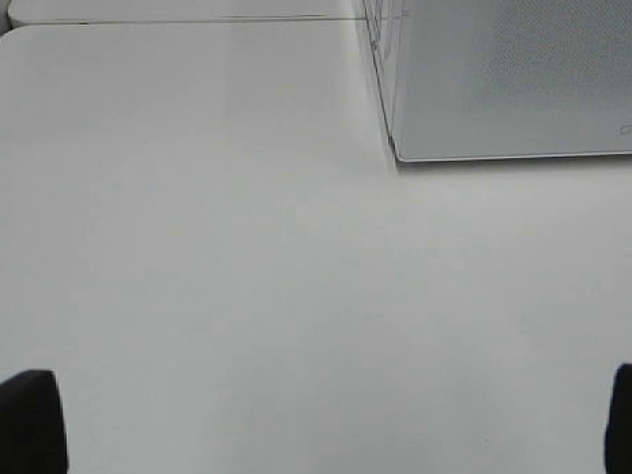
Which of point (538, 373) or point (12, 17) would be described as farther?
point (12, 17)

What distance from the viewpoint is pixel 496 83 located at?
0.440 m

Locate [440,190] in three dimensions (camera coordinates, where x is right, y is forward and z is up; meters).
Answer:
(0.089, 0.475, 0.033)

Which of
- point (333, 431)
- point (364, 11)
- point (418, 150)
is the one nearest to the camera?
point (333, 431)

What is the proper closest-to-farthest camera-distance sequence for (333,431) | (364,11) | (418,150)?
(333,431)
(418,150)
(364,11)

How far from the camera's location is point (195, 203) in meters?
0.488

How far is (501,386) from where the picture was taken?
371 mm

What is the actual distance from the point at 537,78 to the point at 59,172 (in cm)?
35.4

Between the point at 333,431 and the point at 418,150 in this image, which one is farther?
the point at 418,150

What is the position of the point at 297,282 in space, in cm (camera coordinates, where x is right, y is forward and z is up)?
(-1.2, 43.1, -2.9)

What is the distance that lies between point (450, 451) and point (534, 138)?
0.775 feet

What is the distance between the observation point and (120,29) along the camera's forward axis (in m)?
0.659

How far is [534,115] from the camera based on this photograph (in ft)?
1.503

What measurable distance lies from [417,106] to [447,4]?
0.075 meters

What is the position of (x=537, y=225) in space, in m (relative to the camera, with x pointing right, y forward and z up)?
(0.148, 0.446, 0.008)

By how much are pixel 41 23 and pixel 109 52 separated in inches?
3.94

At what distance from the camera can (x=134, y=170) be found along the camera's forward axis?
517mm

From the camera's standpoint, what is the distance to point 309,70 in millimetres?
591

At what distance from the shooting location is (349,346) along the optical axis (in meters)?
0.396

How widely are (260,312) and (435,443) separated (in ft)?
0.433

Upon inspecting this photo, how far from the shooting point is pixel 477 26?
1.347 ft

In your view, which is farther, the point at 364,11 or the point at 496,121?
the point at 364,11

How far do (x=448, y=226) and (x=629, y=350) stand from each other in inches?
5.37
